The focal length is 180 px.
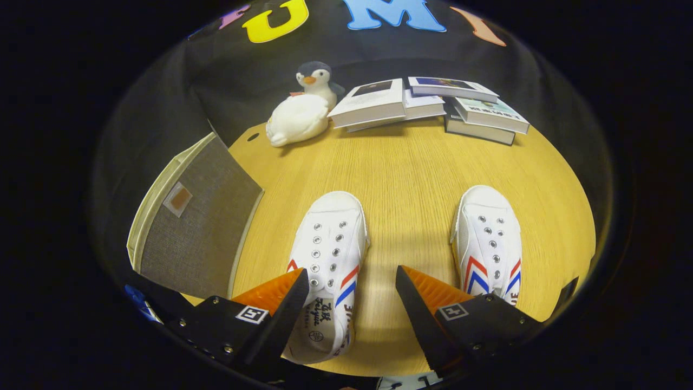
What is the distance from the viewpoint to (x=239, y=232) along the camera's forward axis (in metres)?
0.26

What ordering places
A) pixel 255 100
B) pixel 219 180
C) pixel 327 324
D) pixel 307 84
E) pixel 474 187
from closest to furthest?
pixel 327 324
pixel 474 187
pixel 219 180
pixel 307 84
pixel 255 100

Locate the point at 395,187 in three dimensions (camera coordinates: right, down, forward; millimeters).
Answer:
(67, -25, 265)

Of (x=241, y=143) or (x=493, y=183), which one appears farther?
(x=241, y=143)

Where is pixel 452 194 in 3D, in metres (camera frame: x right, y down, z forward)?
(0.148, -0.012, 0.232)

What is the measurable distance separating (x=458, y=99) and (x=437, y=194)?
30.0 centimetres

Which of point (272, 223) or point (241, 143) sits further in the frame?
point (241, 143)

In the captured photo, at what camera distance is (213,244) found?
0.20 metres

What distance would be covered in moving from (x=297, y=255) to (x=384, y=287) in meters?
0.11

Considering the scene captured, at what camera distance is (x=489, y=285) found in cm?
9.9

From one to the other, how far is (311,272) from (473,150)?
1.170 feet

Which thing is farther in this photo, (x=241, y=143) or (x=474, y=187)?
(x=241, y=143)

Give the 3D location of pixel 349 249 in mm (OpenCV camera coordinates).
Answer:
(-2, 53, 166)

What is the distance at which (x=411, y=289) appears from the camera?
0.344 feet

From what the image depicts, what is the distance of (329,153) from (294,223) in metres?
0.18

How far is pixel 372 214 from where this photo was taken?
0.25m

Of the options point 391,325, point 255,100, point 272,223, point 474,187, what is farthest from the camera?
point 255,100

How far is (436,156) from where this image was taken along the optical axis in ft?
0.94

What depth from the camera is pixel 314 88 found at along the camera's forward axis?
1.285ft

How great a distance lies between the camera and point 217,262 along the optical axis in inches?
7.86

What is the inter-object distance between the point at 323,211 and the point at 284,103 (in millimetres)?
356

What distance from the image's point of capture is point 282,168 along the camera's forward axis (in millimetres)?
372

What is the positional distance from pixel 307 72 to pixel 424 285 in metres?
0.55
